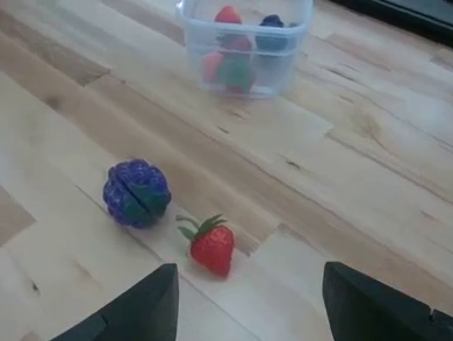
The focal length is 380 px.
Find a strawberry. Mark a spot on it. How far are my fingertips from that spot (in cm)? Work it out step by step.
Where the fingertips would meet: pixel (252, 276), depth ≈ 10.9 cm
Strawberry: pixel (213, 240), depth ≈ 26.1 cm
Forward = object depth − fingertip depth = 26.1 − 10.9 = 15.2 cm
Right of the fingertips ≈ -1.2 cm
Down from the fingertips ≈ 0.1 cm
Distance = √(forward² + right² + down²) = √(15.2² + (-1.2)² + 0.1²) = 15.2 cm
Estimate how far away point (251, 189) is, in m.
0.327
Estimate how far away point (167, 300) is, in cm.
8.8
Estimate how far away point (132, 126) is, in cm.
37.1
